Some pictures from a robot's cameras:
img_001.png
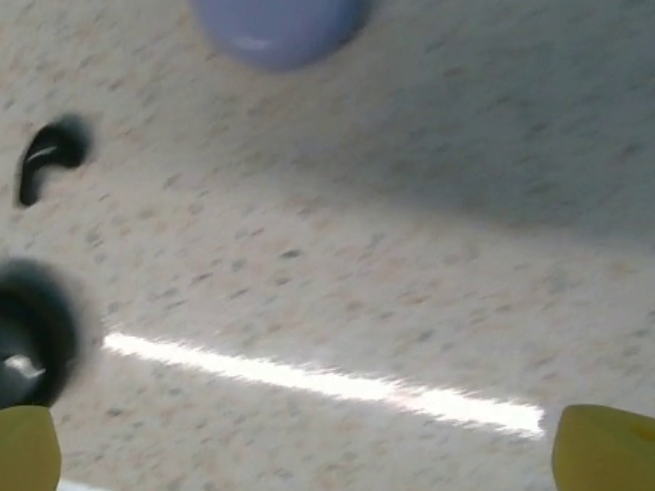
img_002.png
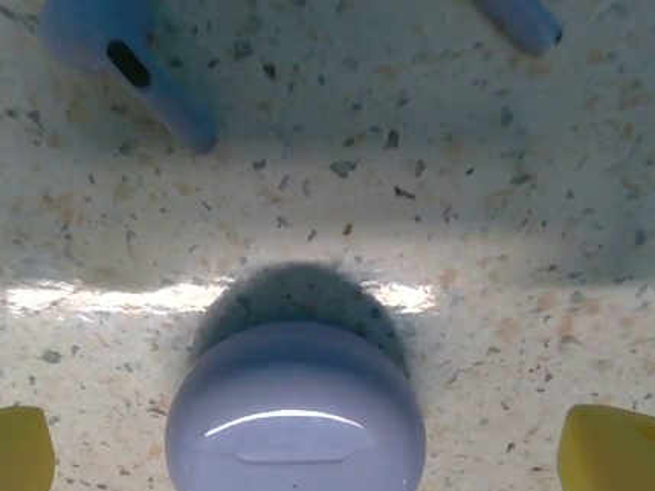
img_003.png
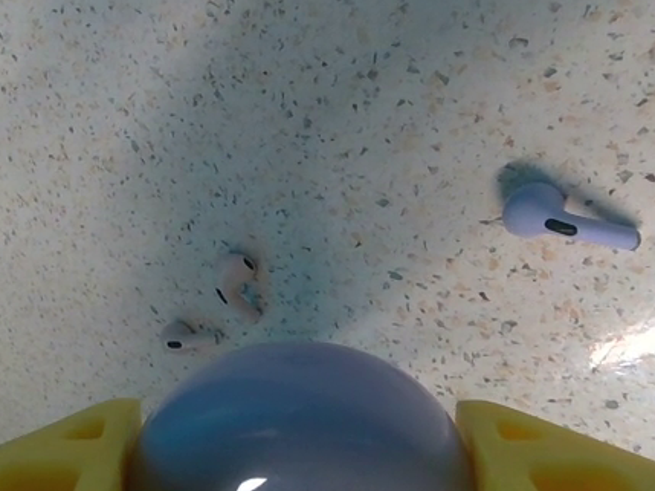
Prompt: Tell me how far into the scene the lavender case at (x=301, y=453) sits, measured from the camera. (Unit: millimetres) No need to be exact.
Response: 73

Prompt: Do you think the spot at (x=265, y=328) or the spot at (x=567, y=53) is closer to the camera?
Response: spot at (x=567, y=53)

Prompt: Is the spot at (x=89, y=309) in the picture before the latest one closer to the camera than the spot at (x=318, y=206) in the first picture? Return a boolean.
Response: true

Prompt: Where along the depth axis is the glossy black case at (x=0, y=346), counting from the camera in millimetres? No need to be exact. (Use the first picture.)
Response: 189

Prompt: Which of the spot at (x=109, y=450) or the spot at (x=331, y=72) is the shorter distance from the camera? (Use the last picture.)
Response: spot at (x=109, y=450)

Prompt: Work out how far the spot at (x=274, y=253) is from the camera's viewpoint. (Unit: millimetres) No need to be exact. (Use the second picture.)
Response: 112

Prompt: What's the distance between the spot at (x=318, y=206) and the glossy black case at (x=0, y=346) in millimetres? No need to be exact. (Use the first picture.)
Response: 113

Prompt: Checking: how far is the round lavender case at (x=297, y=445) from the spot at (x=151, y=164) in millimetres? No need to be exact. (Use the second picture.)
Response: 56

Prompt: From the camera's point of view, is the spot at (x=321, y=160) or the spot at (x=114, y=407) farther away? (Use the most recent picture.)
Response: spot at (x=321, y=160)

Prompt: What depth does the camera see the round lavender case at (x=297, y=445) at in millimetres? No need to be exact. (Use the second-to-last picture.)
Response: 106

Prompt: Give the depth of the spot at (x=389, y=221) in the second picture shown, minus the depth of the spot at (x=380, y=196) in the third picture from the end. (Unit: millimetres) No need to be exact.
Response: -70

